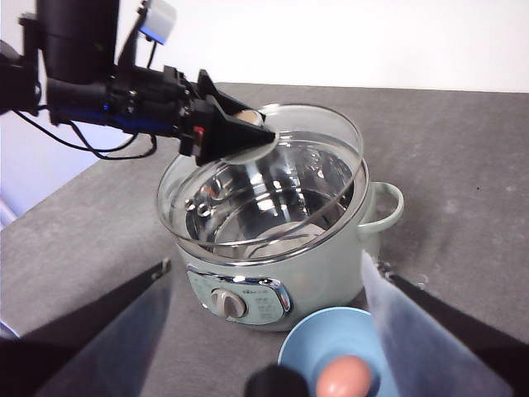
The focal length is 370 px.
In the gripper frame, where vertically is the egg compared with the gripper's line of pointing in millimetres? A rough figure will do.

Down by 209 millimetres

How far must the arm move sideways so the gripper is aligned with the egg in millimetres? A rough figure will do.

Right by 70 millimetres

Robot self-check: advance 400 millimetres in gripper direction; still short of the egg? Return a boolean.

False

